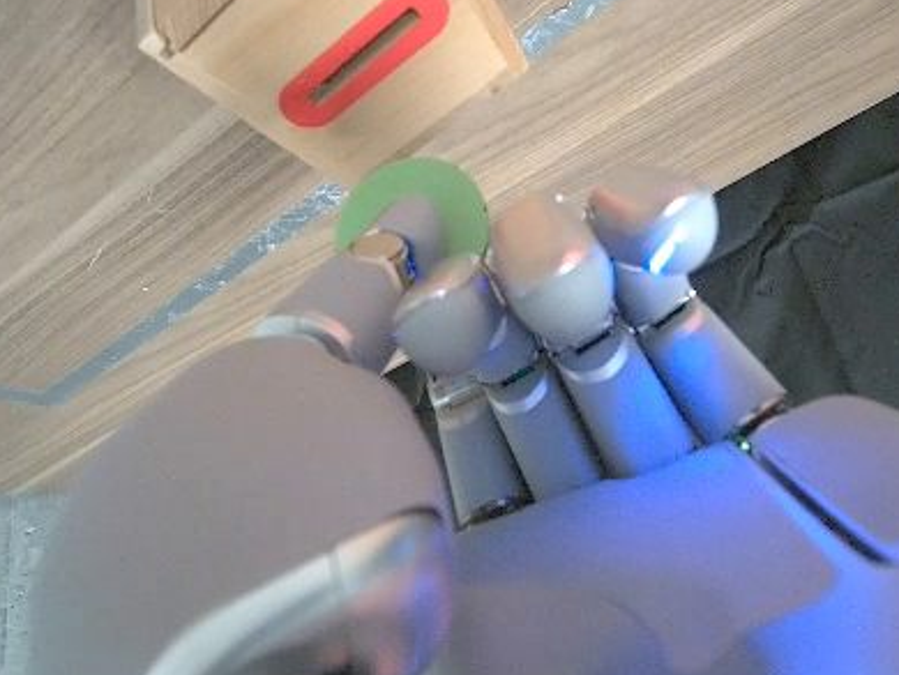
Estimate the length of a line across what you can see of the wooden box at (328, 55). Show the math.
Actual size ≈ 11.4 cm
Opposite edges: (150, 55), (522, 55)
Size in the image = 522 - 150 = 372 px
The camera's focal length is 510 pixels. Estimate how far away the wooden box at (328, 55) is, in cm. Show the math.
Depth = focal length × actual size / size in the image = 510 × 11.4 / 372 = 15.6 cm
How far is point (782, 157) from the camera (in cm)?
48.4
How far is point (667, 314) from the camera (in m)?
0.10
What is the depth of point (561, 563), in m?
0.07
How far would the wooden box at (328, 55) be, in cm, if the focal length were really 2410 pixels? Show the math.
Depth = focal length × actual size / size in the image = 2410 × 11.4 / 372 = 73.9 cm
